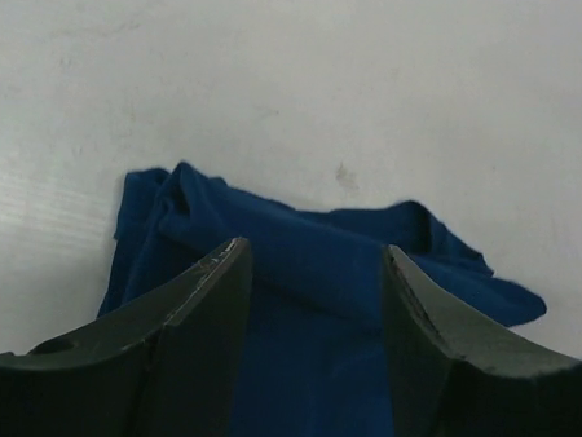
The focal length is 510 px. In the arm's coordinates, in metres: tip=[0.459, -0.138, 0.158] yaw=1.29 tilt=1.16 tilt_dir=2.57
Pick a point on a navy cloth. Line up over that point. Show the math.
Navy cloth: at (311, 429)
Spot straight below the gripper: (178, 268)
Gap right in the image ≈ 0.075 m
Gap up in the image ≈ -0.084 m
Image right, in the arm's axes = (cos(yaw), sin(yaw)) = (cos(1.29), sin(1.29)) = (0.277, 0.961)
Image up, in the arm's axes = (-sin(yaw), cos(yaw)) = (-0.961, 0.277)
Move = gap right · image right + gap up · image up = 0.075 · (0.277, 0.961) + (-0.084) · (-0.961, 0.277) = (0.101, 0.049) m
New position = tip + move = (0.459, -0.138) + (0.101, 0.049) = (0.560, -0.089) m
Distance to move = √(0.101² + 0.049²) = 0.112 m
Already lined up (within 0.02 m)? 0.112 ≥ 0.02, so no
